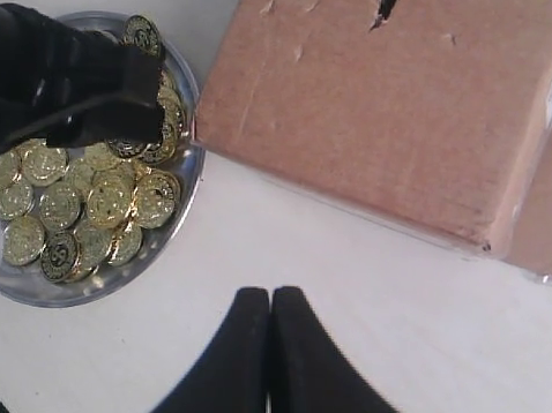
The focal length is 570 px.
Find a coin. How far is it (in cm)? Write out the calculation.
Location: (23, 233)
Edge pixels: (24, 216), (24, 264)
Size in the image = 264 - 216 = 48 px
True size: about 3.4 cm
Depth = focal length * true size / size in the image = 570 * 3.4 / 48 = 40.4 cm
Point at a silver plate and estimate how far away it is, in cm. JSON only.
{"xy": [23, 285], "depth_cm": 39.0}
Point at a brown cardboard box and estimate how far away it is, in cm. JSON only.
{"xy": [414, 119], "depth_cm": 22.5}
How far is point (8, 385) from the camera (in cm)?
38.7
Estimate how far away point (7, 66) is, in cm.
23.6
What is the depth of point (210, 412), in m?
0.07
